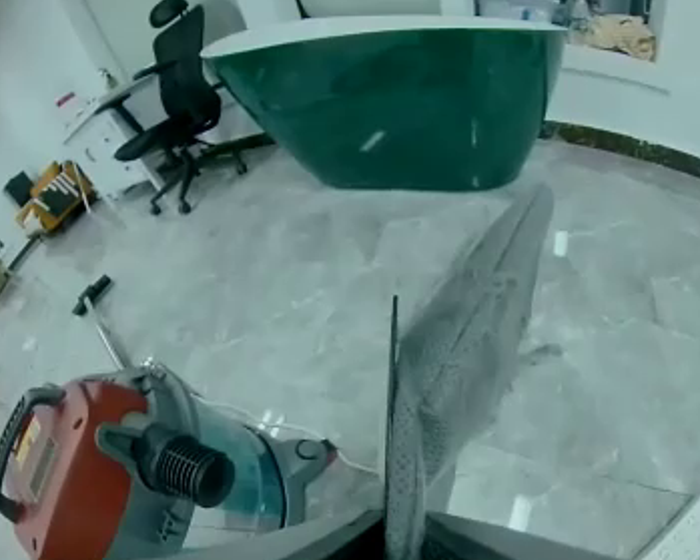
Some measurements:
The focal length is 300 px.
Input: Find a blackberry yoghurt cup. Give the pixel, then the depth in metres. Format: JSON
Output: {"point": null, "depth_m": null}
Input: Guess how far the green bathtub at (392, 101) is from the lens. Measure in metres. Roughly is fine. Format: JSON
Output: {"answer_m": 0.88}
